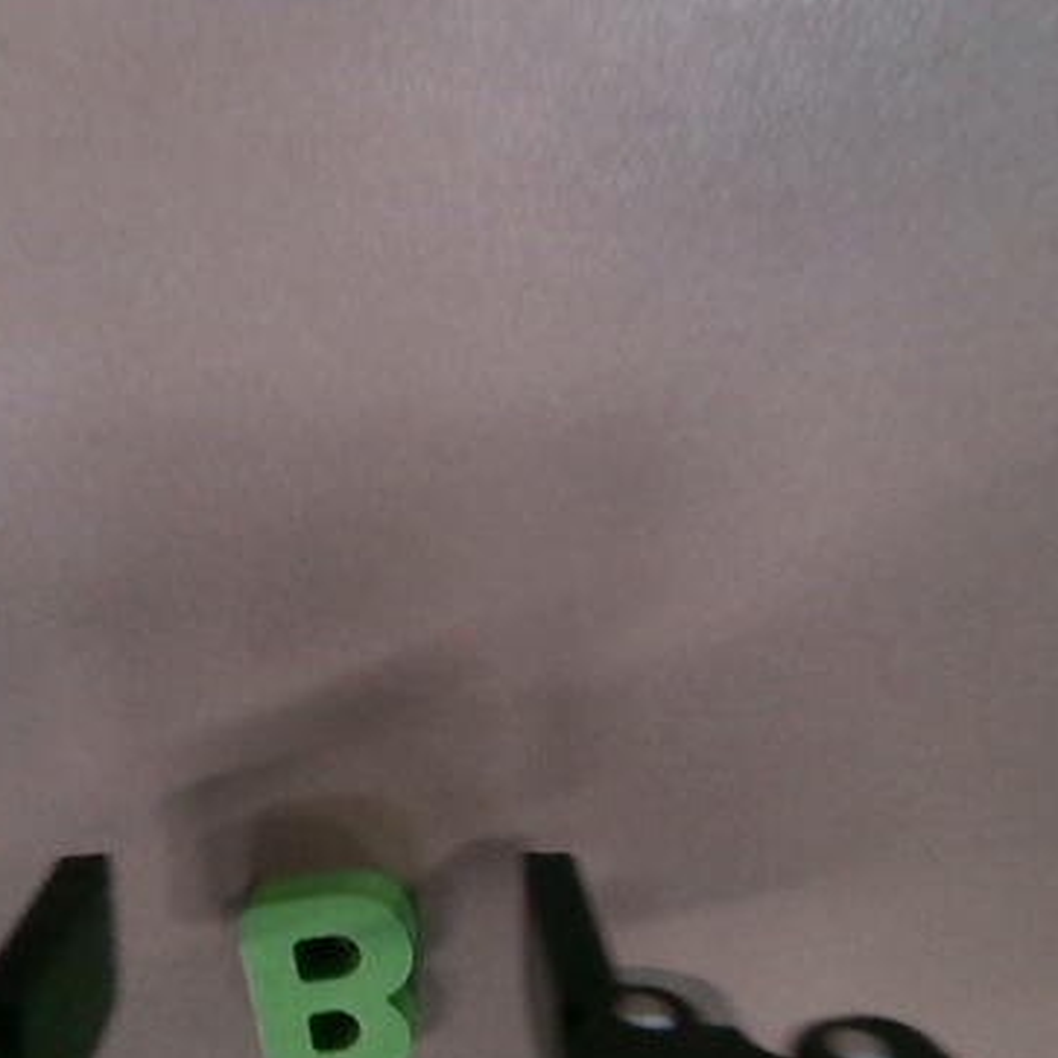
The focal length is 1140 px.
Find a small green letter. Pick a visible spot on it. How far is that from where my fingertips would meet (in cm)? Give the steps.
Where the fingertips would meet: pixel (314, 904), depth ≈ 16.4 cm
Small green letter: pixel (328, 939), depth ≈ 16.7 cm
Forward = object depth - fingertip depth = 16.7 - 16.4 = 0.3 cm
Right of the fingertips ≈ 0.2 cm
Down from the fingertips ≈ 0.6 cm
Distance = sqrt(forward^2 + right^2 + down^2) = sqrt(0.3^2 + 0.2^2 + 0.6^2) = 0.7 cm
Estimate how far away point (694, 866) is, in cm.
16.4
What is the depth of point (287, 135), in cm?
14.9
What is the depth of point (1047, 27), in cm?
14.2
